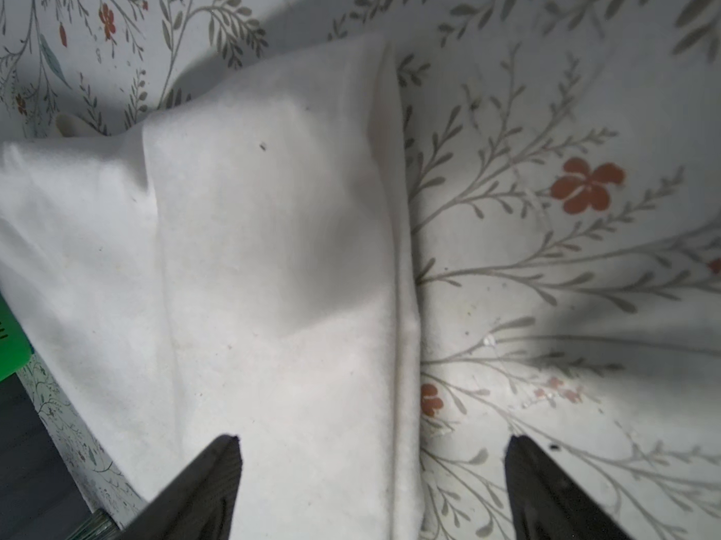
remaining stroke from the gripper tips to the cloth located at (194, 253): 5 cm
the cloth located at (194, 253) L-R distance from jaws: 6 cm to the left
Vertical direction from the gripper's centerline to the cloth located at (194, 253) in wrist view: Up
